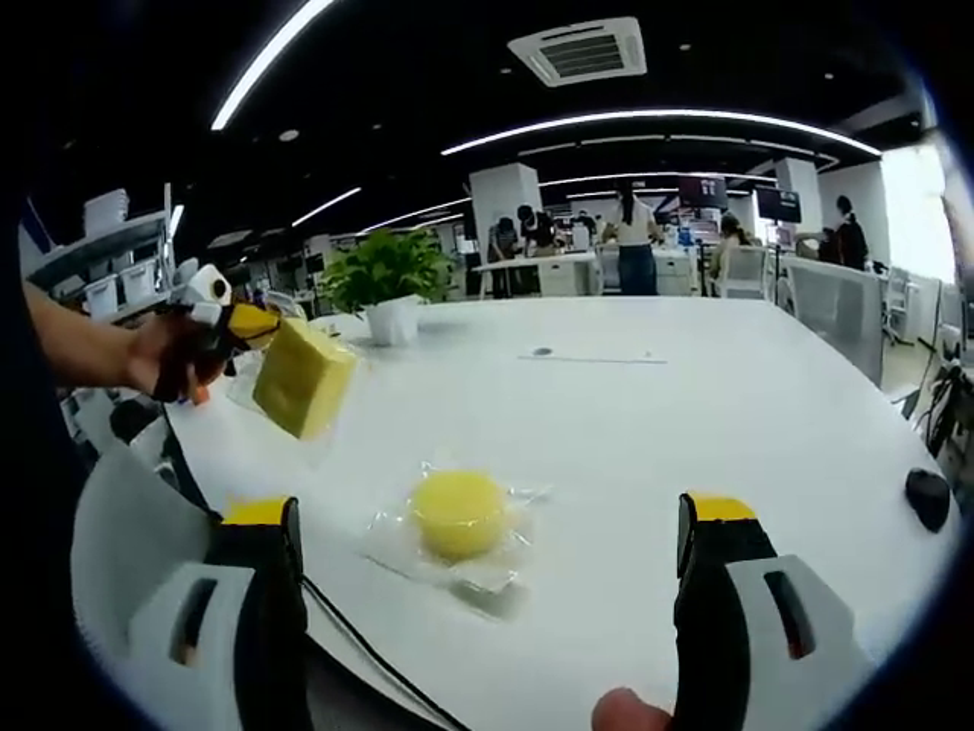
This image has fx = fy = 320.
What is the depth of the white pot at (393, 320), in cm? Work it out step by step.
Real size ≈ 13.9 cm
Opposite edges: (370, 328), (418, 318)
Apparent size = √((418 − 370)² + (328 − 318)²) = 49 px
Distance from the camera = focal length × real size ÷ apparent size = 320 × 13.9 ÷ 49 = 90.8 cm
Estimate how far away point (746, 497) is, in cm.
20.8
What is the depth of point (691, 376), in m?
0.44
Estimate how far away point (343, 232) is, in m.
5.55
